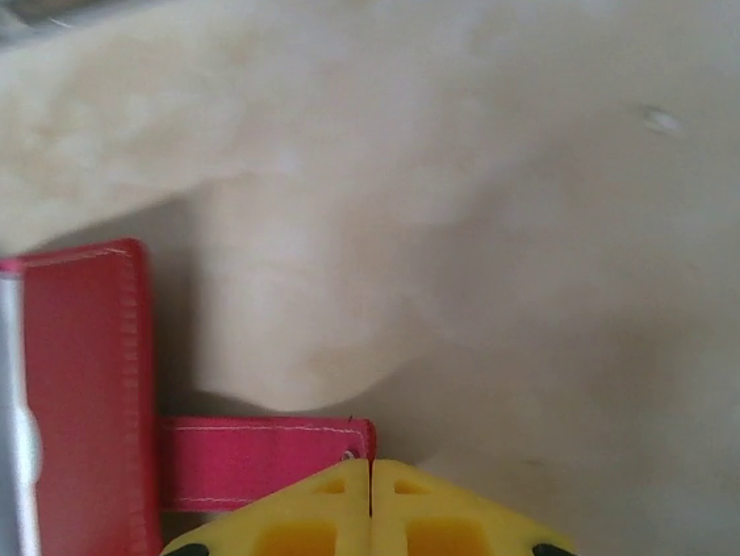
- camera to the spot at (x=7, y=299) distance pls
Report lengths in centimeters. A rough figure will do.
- I'd say 14 centimeters.
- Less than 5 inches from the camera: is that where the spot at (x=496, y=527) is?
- yes
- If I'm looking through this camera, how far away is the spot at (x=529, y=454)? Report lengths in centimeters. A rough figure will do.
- The camera is 10 centimeters from the spot at (x=529, y=454).
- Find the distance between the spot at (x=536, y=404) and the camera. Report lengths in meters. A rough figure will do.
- 0.10 meters.
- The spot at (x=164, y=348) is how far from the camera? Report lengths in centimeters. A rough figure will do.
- The depth is 13 centimeters.
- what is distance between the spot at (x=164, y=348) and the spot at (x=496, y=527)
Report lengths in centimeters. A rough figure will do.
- Approximately 10 centimeters.
